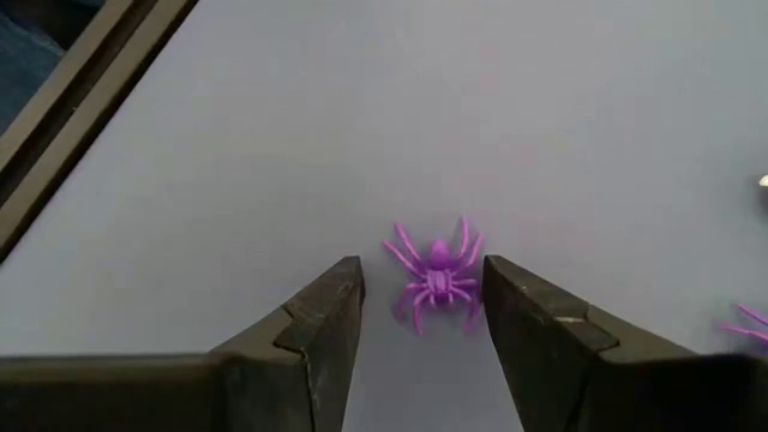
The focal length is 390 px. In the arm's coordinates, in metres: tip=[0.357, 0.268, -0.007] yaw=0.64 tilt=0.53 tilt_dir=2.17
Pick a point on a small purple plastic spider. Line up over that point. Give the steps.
Small purple plastic spider: at (437, 275)
Spot straight below the gripper: (419, 280)
Error right in the image: about 0.004 m
Error up in the image: about 0.001 m
Image right, in the arm's axes = (cos(yaw), sin(yaw)) = (cos(0.64), sin(0.64)) = (0.802, 0.597)
Image up, in the arm's axes = (-sin(yaw), cos(yaw)) = (-0.597, 0.802)
Move = error right * image right + error up * image up = 0.004 * (0.802, 0.597) + 0.001 * (-0.597, 0.802) = (0.003, 0.003) m
New position = tip + move = (0.357, 0.268) + (0.003, 0.003) = (0.360, 0.271) m
Distance to move = sqrt(0.003^2 + 0.003^2) = 0.004 m
Lined up before the move (within 0.02 m)? 0.004 < 0.02, so yes
